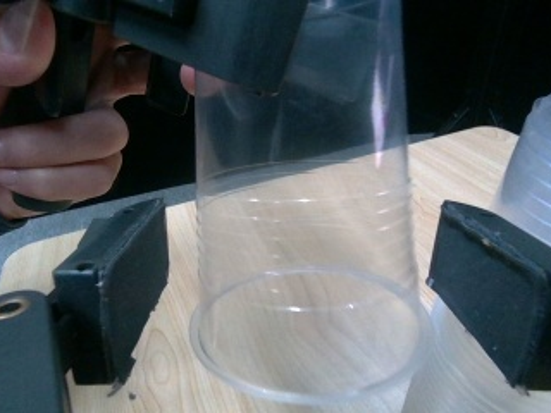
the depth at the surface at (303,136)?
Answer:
3.6 in
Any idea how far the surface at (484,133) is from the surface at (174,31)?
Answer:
20.4 in
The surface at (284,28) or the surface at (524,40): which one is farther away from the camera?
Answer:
the surface at (524,40)
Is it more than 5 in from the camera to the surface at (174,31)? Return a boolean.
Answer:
false
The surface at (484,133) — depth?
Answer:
19.5 in
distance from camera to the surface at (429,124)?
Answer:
53.9 in
